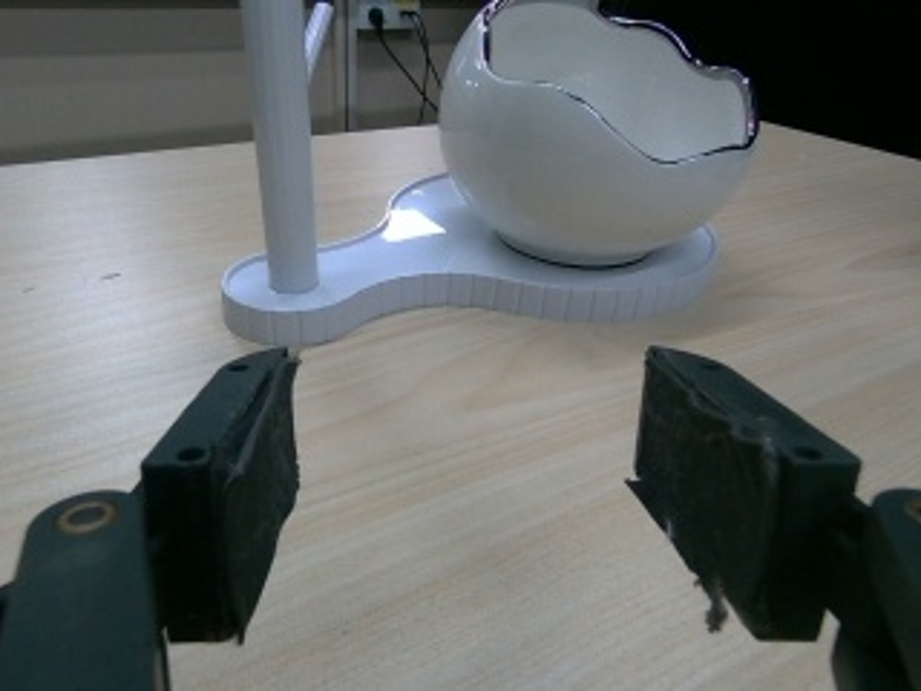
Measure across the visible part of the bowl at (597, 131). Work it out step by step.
Real span ~ 12.2 cm
Opposite edges: (443, 93), (737, 184)
Span in the image = sqrt((737 - 443)**2 + (184 - 93)**2) = 308 px
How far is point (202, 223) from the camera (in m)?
0.338
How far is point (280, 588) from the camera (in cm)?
14.6
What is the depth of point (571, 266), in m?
0.275
